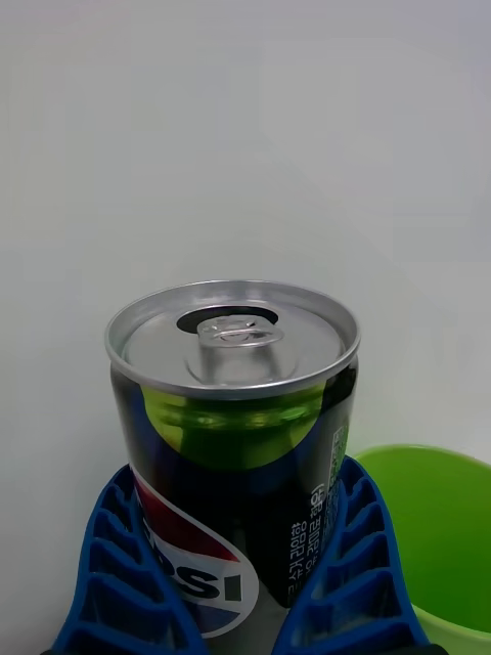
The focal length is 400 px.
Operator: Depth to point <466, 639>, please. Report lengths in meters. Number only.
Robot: 0.21
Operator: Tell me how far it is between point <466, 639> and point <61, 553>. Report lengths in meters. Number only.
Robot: 0.22
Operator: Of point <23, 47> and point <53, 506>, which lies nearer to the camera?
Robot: point <23, 47>
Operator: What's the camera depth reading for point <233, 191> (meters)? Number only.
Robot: 0.22
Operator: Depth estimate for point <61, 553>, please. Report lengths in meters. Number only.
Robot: 0.22
